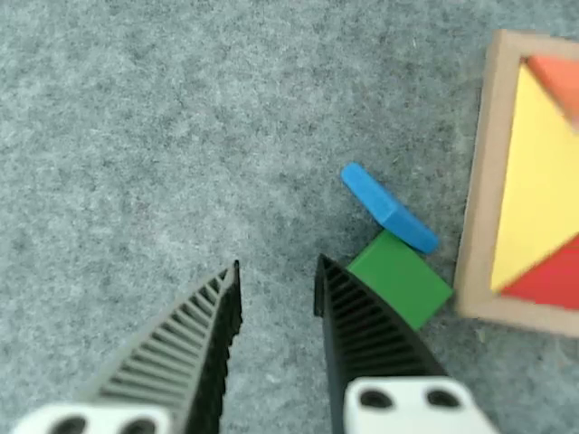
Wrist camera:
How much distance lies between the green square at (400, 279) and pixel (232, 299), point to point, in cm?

7.2

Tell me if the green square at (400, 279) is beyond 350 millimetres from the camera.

No.

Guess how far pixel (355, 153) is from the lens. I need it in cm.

17.4

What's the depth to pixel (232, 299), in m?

0.116

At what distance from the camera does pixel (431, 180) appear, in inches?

6.8

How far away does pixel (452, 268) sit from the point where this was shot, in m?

0.170

